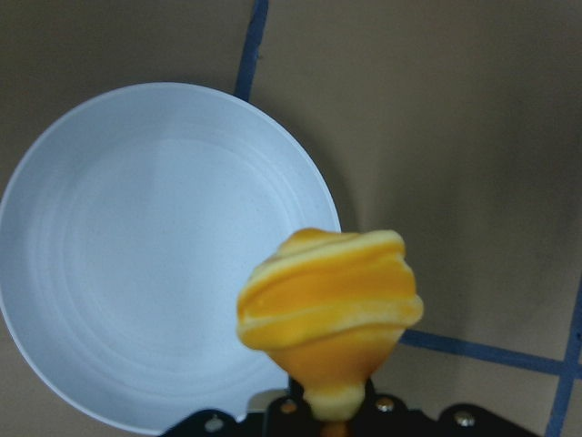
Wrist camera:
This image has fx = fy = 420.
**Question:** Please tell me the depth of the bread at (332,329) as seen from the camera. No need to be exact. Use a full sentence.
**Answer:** Seen from the camera, the bread at (332,329) lies at a depth of 12 centimeters.

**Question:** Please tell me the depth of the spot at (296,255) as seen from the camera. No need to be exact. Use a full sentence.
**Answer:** Seen from the camera, the spot at (296,255) lies at a depth of 13 centimeters.

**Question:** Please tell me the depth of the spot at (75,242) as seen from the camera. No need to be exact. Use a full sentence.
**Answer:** Seen from the camera, the spot at (75,242) lies at a depth of 26 centimeters.

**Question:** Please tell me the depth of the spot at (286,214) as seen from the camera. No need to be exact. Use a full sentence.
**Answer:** Seen from the camera, the spot at (286,214) lies at a depth of 26 centimeters.

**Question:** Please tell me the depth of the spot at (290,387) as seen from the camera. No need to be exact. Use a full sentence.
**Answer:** Seen from the camera, the spot at (290,387) lies at a depth of 13 centimeters.

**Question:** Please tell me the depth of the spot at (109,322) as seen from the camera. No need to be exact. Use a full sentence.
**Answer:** Seen from the camera, the spot at (109,322) lies at a depth of 27 centimeters.

